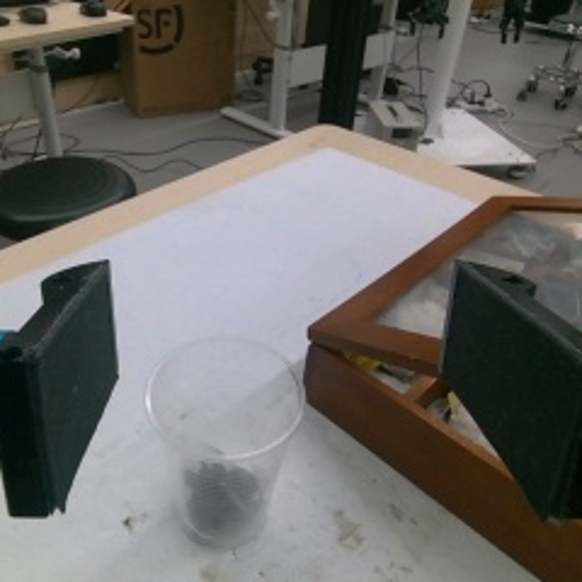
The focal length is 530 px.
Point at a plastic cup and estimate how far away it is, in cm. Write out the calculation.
Position in the image: (224, 386)
Edge pixels: (207, 341), (262, 527)
Apparent span = √((262 - 207)² + (527 - 341)²) = 194 px
Physical span ≈ 9.9 cm
Distance from the camera = focal length · physical span / apparent span = 530 · 9.9 / 194 = 27.0 cm
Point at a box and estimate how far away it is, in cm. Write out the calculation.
Position in the image: (178, 42)
Edge pixels: (122, 58), (234, 58)
Apparent span = 234 - 122 = 112 px
Physical span ≈ 54.1 cm
Distance from the camera = focal length · physical span / apparent span = 530 · 54.1 / 112 = 256.0 cm
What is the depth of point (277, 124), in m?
2.413
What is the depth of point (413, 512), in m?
0.288
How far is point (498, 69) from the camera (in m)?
3.316
